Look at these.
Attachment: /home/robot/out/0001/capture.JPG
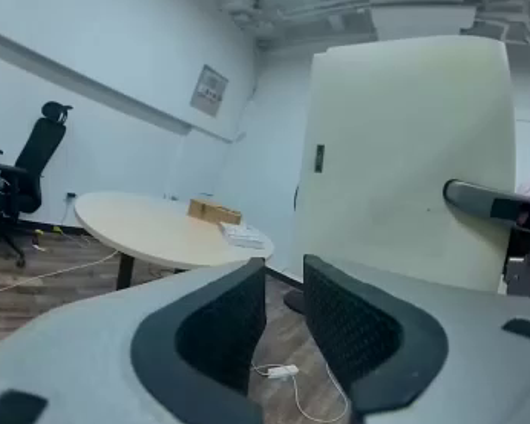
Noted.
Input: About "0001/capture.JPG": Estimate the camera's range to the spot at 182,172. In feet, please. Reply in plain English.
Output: Looking through the camera, the spot at 182,172 is about 8.9 feet away.
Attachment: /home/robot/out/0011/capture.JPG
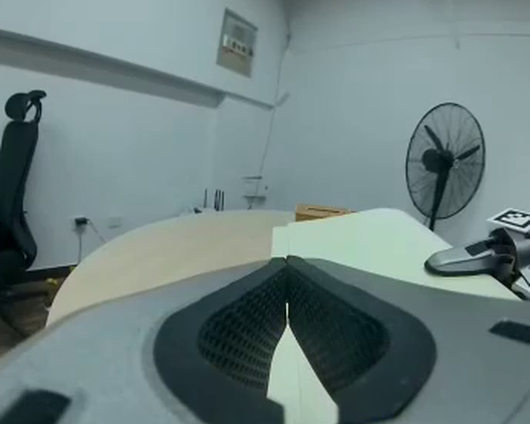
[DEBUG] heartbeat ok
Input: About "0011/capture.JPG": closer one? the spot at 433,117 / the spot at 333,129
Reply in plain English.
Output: Between the spot at 433,117 and the spot at 333,129, the one more in the foreground is the spot at 433,117.
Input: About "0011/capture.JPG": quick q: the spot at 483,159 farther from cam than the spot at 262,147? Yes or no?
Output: No
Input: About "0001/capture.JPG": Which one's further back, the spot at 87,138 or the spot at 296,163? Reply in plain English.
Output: Out of the spot at 87,138 and the spot at 296,163, the one further from the camera is the spot at 296,163.
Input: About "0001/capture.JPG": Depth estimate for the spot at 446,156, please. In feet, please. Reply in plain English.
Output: The spot at 446,156 is at a depth of 0.7 feet.
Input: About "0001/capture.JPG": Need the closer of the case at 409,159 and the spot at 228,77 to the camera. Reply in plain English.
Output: Depth-wise, of the case at 409,159 and the spot at 228,77, the nearer is the case at 409,159.
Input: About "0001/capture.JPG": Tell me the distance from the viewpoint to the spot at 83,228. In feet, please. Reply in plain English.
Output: The estimated depth of the spot at 83,228 from the camera is 6.9 feet.
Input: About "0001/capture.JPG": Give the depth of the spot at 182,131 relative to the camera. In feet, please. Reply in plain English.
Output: The spot at 182,131 lies at roughly 8.4 feet from the camera.
